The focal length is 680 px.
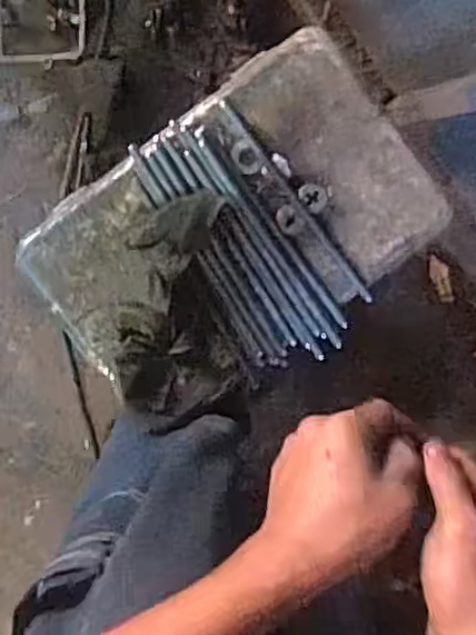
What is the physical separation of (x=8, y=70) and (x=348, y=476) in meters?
0.998

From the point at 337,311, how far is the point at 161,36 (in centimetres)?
62.2

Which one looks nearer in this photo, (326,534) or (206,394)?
(326,534)

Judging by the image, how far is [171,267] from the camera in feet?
2.736

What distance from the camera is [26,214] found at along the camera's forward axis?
1.200 m

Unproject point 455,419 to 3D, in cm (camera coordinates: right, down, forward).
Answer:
(41.3, 18.8, 140.7)

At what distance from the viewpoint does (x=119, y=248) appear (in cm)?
84.9

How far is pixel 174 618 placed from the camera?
1.265 feet

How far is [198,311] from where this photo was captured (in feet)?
2.833

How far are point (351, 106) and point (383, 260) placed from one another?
20.2 centimetres

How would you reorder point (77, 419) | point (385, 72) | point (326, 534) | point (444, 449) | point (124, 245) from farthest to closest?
point (77, 419) → point (385, 72) → point (124, 245) → point (444, 449) → point (326, 534)

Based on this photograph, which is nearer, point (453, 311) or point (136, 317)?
point (136, 317)

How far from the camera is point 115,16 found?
1137 millimetres

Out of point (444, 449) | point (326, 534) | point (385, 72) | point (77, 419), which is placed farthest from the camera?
point (77, 419)

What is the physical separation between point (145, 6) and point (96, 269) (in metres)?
0.575

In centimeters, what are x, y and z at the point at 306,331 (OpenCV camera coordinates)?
(8.4, 1.4, 88.8)

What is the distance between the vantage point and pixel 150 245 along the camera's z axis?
0.821 m

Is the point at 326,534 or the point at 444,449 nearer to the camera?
the point at 326,534

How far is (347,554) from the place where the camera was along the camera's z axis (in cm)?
40.8

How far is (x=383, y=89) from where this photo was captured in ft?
3.586

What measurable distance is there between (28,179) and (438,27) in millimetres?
724

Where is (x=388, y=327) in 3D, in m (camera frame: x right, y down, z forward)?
(0.280, 0.012, 1.341)

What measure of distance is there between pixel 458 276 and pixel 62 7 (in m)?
0.878
